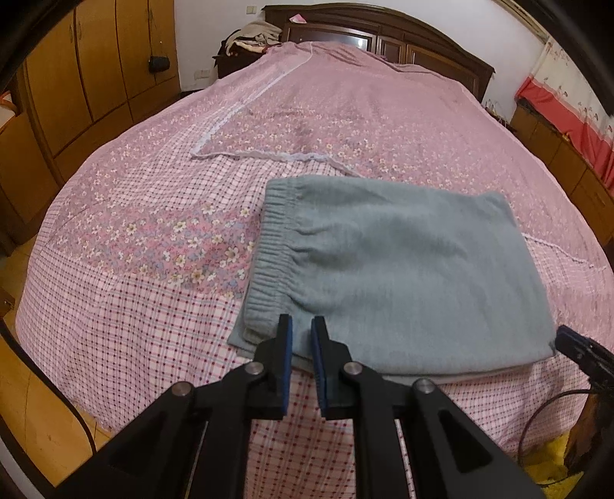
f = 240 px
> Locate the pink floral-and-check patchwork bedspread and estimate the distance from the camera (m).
(x=153, y=238), 0.18 m
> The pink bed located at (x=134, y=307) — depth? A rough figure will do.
About 0.14 m.
